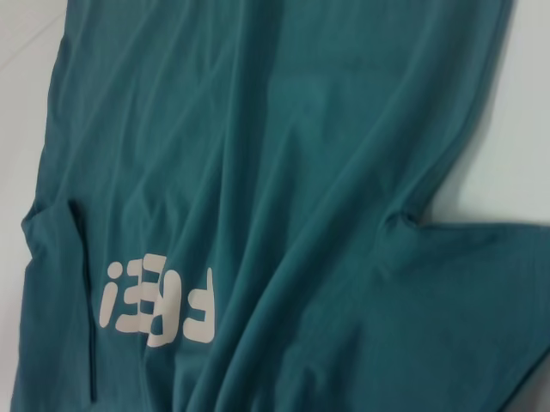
What's the z-distance of the blue shirt near (284, 130) from the camera, in cm? Reply in plain English.

The camera is 29.6 cm from the blue shirt near (284, 130).

Please report the distance between the lens and the surface at (331, 58). In cm, please. Reply in plain English.

It's roughly 28.5 cm from the lens.

Tell me the distance between the camera and the pink lettering near (155, 301). In cm, please. Reply in plain English.

About 36.0 cm.

how far away is the surface at (51, 294) from the camera in this shot
In cm, please. Reply in plain English.

Its depth is about 47.3 cm.

Please compute the straight-line distance between the surface at (343, 289) and the pink lettering near (155, 301). In cm, please. Reply in plain English.

Just about 16.4 cm.

Out of the surface at (251, 242) and the surface at (343, 289), which one is the farther away? Reply in plain English.

It's the surface at (251, 242).

Give me the range from the camera to the surface at (204, 346). In cm, please. Reply in plain English.

31.6 cm or so.

What's the z-distance of the surface at (388, 380) from the camera, in cm? Reply in plain English.

I'd say 22.8 cm.

